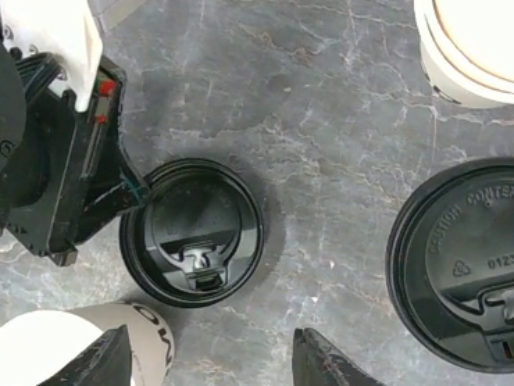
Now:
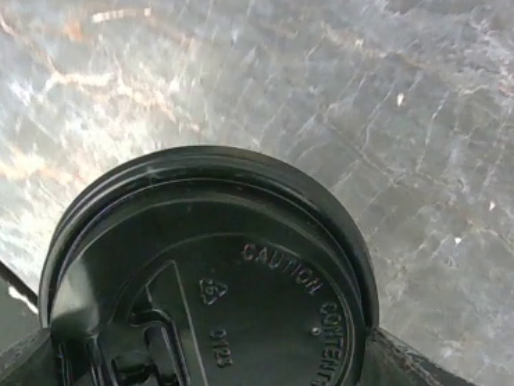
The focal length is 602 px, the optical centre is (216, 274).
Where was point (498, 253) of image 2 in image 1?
[350, 301]
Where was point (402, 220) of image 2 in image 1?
[266, 294]
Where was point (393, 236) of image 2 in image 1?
[263, 310]
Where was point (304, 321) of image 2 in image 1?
moved
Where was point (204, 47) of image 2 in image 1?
hidden
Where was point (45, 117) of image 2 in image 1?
out of view
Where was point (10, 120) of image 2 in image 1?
out of view
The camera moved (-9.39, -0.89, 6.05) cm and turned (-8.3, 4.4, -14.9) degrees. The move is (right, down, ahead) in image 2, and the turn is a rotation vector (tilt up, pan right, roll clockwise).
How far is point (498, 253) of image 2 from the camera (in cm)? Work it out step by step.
In image 1: (350, 301)
Lens distortion: small
Corrected for the turn = (350, 301) rotated by (8.3, -4.4, 14.9) degrees = (303, 242)
Shift in x = 303 - 498 = -195 px
Pixels from centre = 303 - 216 = 87 px
Depth = (focal length * move right - pixels from centre * move ahead) / shift = (602 * (-9.39) - 87 * 6.05) / (-195) = (-5652.78 - 526.35) / (-195) = -6179.13 / (-195) = 31.7 cm
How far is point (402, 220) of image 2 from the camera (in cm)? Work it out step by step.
In image 1: (266, 294)
Lens distortion: small
Corrected for the turn = (266, 294) rotated by (8.3, -4.4, 14.9) degrees = (225, 214)
Shift in x = 225 - 402 = -177 px
Pixels from centre = 225 - 216 = 9 px
Depth = (focal length * move right - pixels from centre * move ahead) / shift = (602 * (-9.39) - 9 * 6.05) / (-177) = (-5652.78 - 54.45) / (-177) = -5707.23 / (-177) = 32.2 cm
